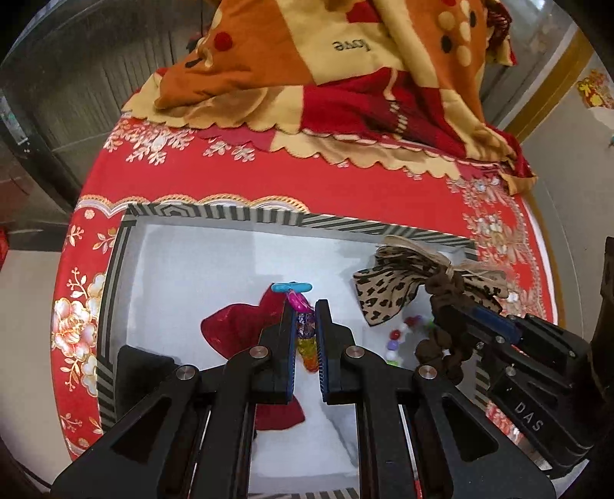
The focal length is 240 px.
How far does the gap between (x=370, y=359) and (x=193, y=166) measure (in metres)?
0.239

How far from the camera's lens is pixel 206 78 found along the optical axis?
0.236 m

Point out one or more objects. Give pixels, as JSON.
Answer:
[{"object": "multicolour bead bracelet", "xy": [399, 338]}]

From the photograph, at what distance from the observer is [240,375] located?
0.217 ft

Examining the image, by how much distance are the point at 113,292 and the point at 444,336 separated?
251 millimetres

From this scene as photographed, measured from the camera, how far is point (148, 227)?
182 mm

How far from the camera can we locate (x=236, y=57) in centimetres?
21.9

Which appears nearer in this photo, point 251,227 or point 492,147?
point 251,227

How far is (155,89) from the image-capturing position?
0.777 ft

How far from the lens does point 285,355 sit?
81 mm

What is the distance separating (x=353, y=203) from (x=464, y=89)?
1.116ft

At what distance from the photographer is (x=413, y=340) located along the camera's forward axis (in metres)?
0.185

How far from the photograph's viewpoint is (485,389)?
147 mm

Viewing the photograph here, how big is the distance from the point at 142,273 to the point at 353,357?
0.602ft

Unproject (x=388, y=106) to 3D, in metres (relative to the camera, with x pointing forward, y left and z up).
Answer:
(0.271, -0.118, 0.203)

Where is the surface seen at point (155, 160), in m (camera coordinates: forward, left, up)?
(0.215, 0.167, 0.103)

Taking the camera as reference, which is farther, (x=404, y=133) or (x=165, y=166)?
(x=404, y=133)

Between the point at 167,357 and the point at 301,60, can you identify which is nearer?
the point at 167,357
